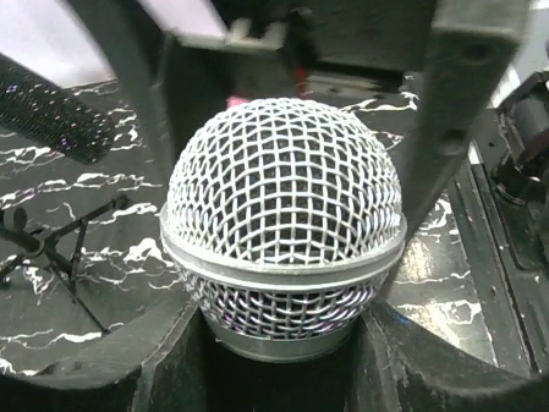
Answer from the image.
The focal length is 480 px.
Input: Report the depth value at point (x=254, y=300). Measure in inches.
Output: 3.4 inches
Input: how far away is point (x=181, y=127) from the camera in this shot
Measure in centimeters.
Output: 19.2 centimeters
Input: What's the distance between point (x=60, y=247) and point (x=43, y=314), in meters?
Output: 0.077 meters
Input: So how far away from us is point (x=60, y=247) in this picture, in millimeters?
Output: 553 millimeters
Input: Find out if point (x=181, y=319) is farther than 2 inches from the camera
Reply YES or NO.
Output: YES
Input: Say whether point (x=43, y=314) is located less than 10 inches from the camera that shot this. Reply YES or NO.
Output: NO
